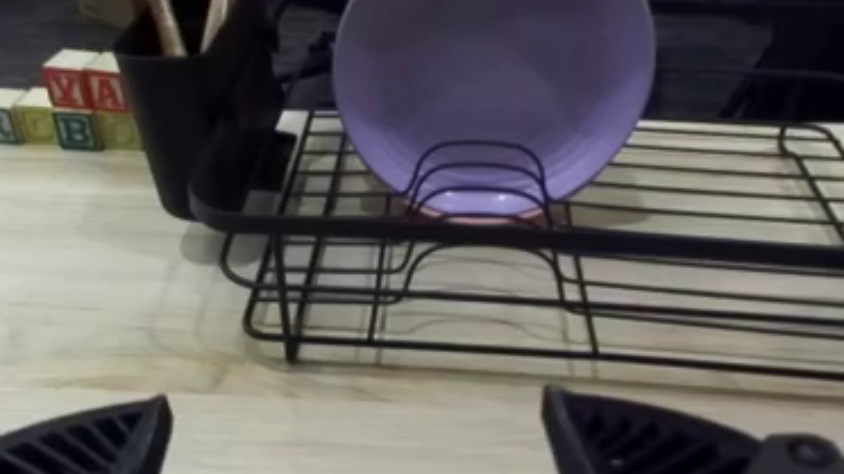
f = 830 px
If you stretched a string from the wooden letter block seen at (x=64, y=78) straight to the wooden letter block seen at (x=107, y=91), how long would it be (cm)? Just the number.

3.1

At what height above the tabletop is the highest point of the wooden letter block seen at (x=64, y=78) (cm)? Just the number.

5.9

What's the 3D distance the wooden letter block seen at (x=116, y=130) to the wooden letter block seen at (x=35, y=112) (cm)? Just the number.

5.9

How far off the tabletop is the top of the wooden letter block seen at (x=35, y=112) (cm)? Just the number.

3.1

